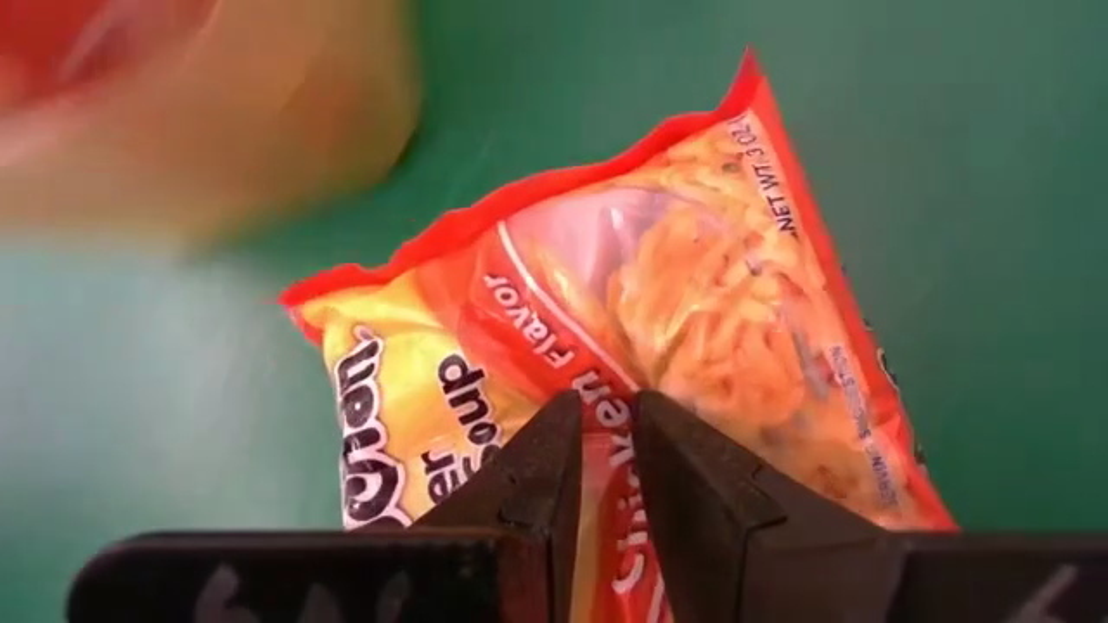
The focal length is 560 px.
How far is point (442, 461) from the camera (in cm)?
11.6
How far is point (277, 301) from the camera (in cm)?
16.4
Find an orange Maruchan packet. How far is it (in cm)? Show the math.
Location: (636, 274)
Endpoints: (344, 504), (849, 292)
Size in pixels = √((849 - 344)² + (504 - 292)²) = 548 px
True size ≈ 11.3 cm
Distance from the camera = focal length × true size / size in pixels = 560 × 11.3 / 548 = 11.5 cm
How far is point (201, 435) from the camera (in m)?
0.17
